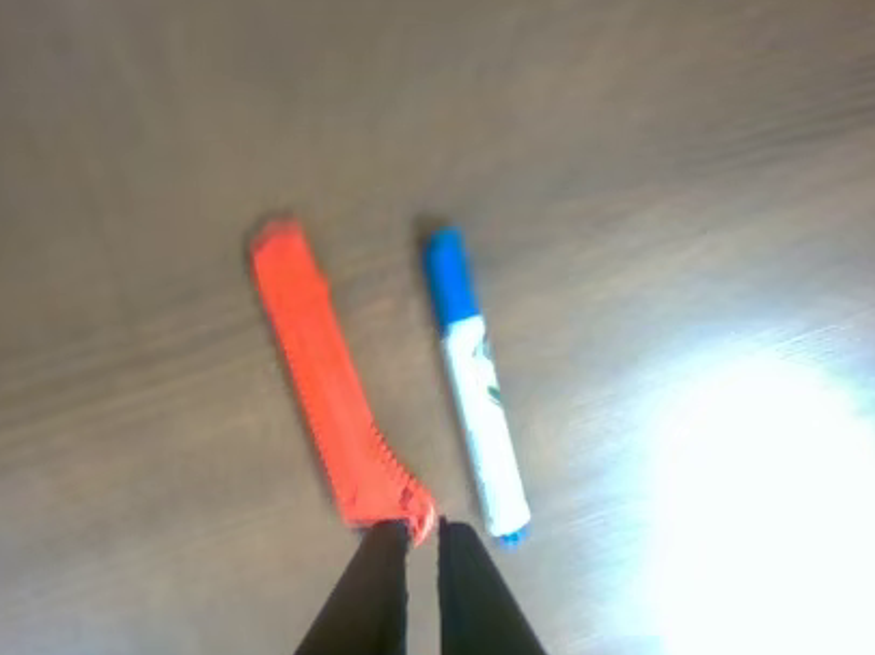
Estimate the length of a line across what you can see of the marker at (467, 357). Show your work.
Physical size: about 14.0 cm
Endpoints: (438, 232), (512, 544)
Size in the image = sqrt((512 - 438)^2 + (544 - 232)^2) = 321 px
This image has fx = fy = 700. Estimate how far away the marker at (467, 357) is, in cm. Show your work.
Distance = focal length * physical size / size in the image = 700 * 14.0 / 321 = 30.5 cm
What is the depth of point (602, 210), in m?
0.30
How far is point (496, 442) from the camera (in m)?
0.29
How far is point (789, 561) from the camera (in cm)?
31.7
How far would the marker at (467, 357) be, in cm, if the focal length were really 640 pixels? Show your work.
Distance = focal length * physical size / size in the image = 640 * 14.0 / 321 = 27.9 cm
